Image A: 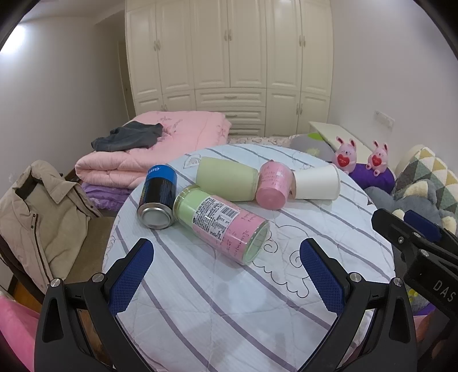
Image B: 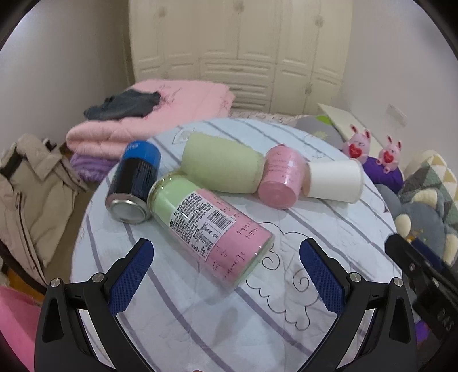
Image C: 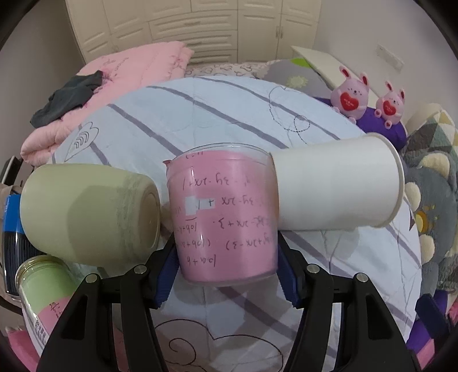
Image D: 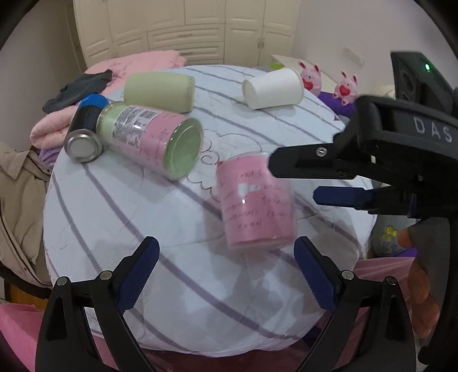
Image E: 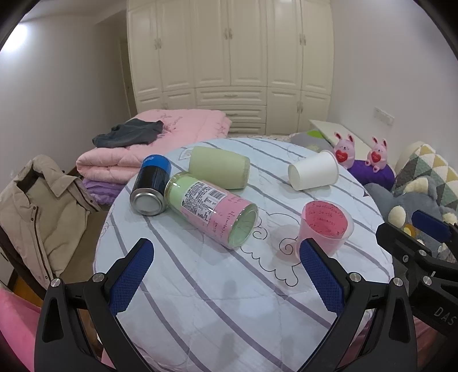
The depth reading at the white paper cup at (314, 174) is 30 cm.
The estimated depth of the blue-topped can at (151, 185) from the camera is 27 cm.
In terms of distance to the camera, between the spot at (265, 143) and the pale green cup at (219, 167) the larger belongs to the spot at (265, 143).
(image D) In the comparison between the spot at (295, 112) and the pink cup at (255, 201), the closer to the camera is the pink cup at (255, 201).
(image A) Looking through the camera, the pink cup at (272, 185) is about 29 cm away.
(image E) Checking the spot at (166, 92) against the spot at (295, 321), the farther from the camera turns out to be the spot at (166, 92).
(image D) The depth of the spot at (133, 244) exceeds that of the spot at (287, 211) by 2 cm.
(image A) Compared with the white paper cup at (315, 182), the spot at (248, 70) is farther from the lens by 132 cm.
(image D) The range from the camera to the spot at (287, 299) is 13 cm.
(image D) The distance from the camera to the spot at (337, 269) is 7 cm.
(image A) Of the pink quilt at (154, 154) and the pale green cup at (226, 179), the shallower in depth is the pale green cup.
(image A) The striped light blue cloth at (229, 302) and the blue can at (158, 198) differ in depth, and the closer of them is the striped light blue cloth.
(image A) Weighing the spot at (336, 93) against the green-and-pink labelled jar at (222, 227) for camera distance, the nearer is the green-and-pink labelled jar at (222, 227).
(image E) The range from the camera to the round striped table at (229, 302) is 17 cm.
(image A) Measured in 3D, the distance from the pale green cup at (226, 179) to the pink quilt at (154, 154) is 69 cm.
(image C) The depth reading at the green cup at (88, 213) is 7 cm.
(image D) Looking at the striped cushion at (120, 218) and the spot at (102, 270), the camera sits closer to the spot at (102, 270).
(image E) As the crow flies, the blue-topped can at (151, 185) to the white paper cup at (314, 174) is 28 cm.
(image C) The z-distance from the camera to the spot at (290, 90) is 22 cm.
